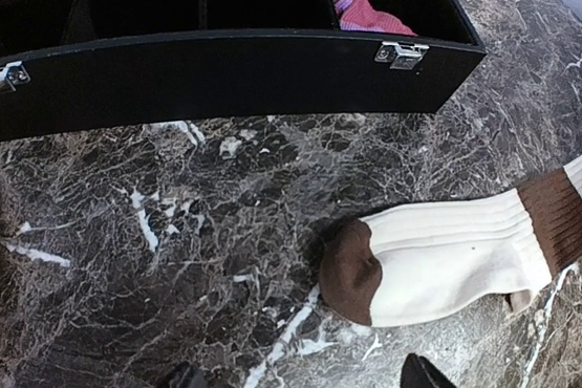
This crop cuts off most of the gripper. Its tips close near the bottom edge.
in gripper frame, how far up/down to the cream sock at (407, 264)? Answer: 1.6 inches down.
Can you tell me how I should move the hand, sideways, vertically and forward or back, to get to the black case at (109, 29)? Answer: 5.4 inches to the left / 3.9 inches up / 7.4 inches forward.
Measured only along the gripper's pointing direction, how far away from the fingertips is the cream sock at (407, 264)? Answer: Approx. 4.3 inches.
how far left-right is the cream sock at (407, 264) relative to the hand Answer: 2.6 inches to the right.
